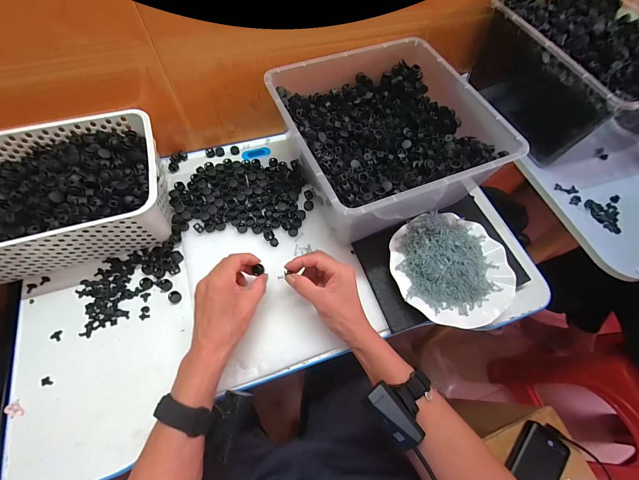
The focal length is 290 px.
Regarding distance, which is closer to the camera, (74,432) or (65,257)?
(74,432)

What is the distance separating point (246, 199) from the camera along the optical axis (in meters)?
0.516

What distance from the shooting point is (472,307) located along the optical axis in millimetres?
435

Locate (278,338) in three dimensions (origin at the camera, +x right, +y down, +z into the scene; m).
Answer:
(-0.061, 0.146, 0.437)

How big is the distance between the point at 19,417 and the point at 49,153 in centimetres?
36.3

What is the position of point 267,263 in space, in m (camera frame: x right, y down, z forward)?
(-0.085, 0.038, 0.480)

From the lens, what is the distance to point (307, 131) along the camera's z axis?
48.0 cm

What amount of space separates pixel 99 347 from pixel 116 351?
0.025 m

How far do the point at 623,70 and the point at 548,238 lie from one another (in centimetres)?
31.1

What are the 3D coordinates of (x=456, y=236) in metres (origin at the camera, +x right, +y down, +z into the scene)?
(0.220, -0.006, 0.473)

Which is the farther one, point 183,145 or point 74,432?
point 183,145

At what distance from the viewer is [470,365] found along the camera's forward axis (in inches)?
46.43

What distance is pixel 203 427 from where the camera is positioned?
0.313m

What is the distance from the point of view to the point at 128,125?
1.590 ft

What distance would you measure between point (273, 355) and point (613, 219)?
576mm

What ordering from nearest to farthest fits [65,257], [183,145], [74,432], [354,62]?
[74,432], [65,257], [354,62], [183,145]

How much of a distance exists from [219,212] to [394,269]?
0.990 ft

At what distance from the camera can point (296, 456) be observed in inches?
17.52

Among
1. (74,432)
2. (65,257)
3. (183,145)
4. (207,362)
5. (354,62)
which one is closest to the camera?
(207,362)

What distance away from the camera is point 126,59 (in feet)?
1.512

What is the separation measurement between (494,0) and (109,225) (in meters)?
0.705

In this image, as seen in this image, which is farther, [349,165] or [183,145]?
[183,145]

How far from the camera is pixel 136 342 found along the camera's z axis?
419 millimetres
